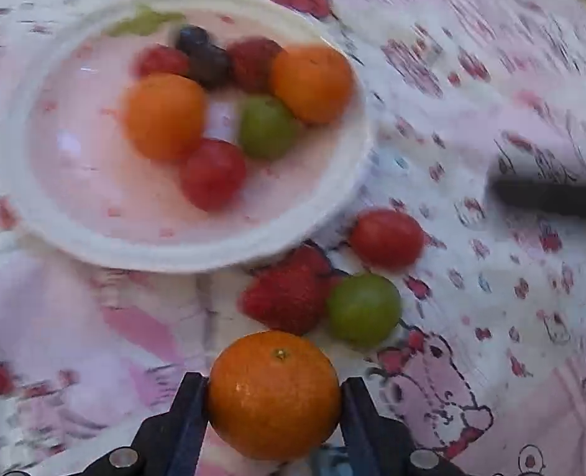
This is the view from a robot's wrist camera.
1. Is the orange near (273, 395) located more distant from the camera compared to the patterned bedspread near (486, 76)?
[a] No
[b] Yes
a
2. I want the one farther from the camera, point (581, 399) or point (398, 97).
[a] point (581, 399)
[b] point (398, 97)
b
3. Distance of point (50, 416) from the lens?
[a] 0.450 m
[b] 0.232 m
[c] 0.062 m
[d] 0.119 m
d
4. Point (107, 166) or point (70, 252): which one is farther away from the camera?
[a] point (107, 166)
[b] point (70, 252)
a
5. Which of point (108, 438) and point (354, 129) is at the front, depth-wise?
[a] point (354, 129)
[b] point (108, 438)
b
